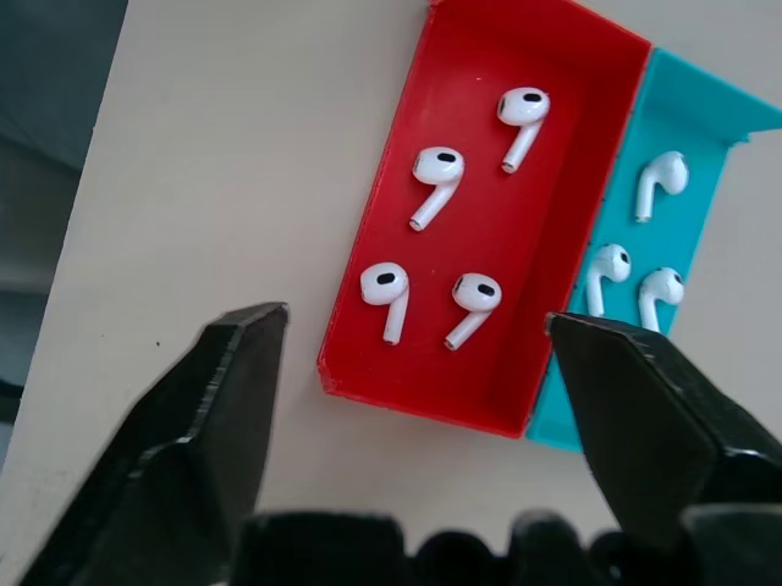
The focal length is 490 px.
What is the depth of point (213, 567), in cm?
6.6
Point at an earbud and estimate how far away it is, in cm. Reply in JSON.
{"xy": [384, 281], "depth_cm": 17.6}
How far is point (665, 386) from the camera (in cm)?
6.7
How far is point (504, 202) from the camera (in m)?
0.20
